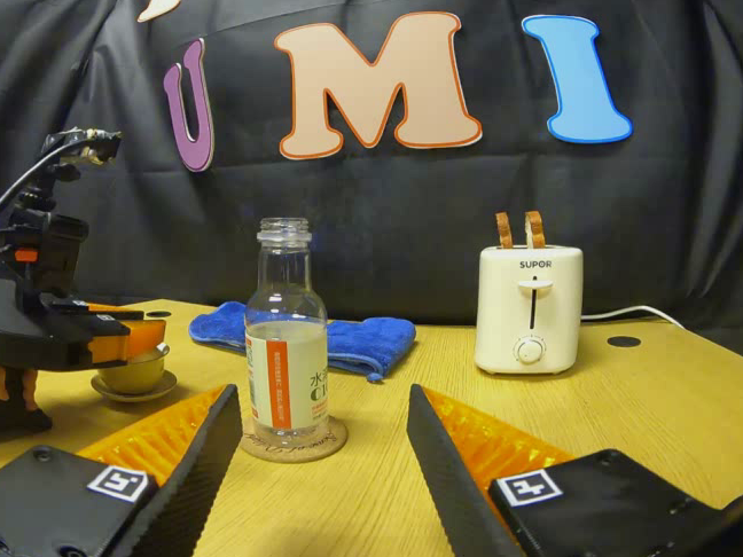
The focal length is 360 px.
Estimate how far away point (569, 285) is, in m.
0.356
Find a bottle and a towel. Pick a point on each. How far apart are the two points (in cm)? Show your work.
Bottle: pixel (286, 328), depth ≈ 24.0 cm
Towel: pixel (354, 342), depth ≈ 44.5 cm
Difference across the image ≈ 10.2 cm
Depth difference = 44.5 − 24.0 = 20.5 cm
Straight-line distance = √(difference across the image² + depth difference²) = √(10.2² + 20.5²) = 22.9 cm
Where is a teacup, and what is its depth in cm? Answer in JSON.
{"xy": [137, 374], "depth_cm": 28.5}
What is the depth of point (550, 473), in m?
0.062
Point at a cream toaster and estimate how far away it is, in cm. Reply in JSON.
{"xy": [529, 307], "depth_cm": 37.2}
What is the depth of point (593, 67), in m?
0.490
